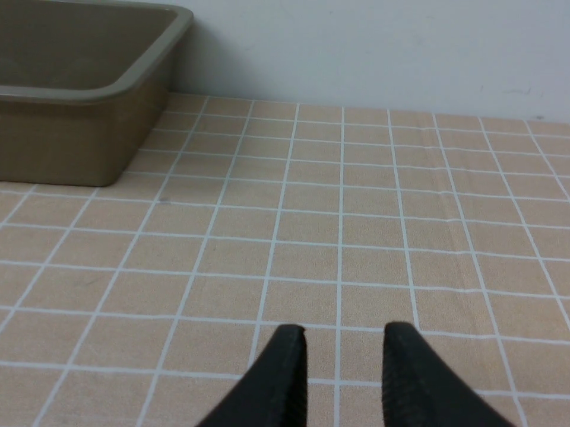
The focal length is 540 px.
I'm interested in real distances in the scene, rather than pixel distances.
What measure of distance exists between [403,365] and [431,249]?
29.5cm

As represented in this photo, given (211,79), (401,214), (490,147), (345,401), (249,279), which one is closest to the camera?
(345,401)

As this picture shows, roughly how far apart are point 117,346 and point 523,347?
23.1 cm

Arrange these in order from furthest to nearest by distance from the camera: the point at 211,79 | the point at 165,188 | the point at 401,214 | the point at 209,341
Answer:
the point at 211,79, the point at 165,188, the point at 401,214, the point at 209,341

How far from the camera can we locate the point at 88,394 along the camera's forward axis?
281 millimetres

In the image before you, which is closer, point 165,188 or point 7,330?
point 7,330

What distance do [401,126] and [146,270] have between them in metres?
0.302

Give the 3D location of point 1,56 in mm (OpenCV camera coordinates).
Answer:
(-281, -156, 566)

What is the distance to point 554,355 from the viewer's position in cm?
29.9

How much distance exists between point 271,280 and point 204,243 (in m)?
0.061

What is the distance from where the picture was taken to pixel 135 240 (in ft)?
1.260

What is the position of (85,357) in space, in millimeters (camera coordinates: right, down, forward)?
(-107, 78, 300)

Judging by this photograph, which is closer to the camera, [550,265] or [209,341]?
[209,341]

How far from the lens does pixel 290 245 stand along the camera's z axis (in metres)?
0.379

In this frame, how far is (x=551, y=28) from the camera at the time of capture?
504 mm

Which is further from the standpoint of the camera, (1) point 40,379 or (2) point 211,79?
(2) point 211,79

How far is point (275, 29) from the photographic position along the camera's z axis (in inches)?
21.47

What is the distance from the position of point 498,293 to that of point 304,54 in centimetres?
32.7

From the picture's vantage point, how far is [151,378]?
0.944 ft

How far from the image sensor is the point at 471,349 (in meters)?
0.302

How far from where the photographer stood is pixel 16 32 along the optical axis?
553mm

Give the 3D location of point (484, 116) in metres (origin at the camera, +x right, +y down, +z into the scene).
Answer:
(0.213, -0.104, 0.563)

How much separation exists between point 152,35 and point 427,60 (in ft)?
0.897
